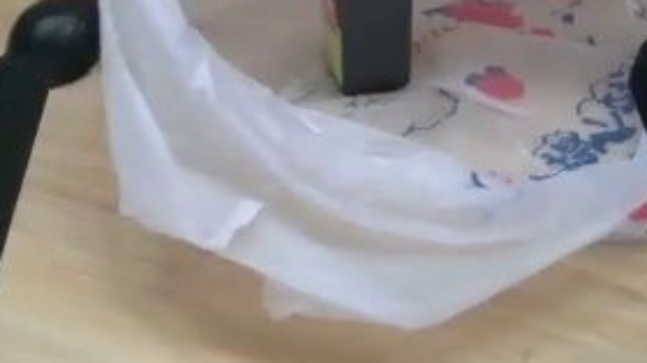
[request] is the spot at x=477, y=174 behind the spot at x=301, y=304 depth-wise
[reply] yes
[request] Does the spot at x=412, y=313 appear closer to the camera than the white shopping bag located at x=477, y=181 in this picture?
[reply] yes
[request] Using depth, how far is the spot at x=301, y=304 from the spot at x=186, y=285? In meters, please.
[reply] 0.070 m
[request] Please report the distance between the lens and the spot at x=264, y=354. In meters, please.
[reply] 0.276 m
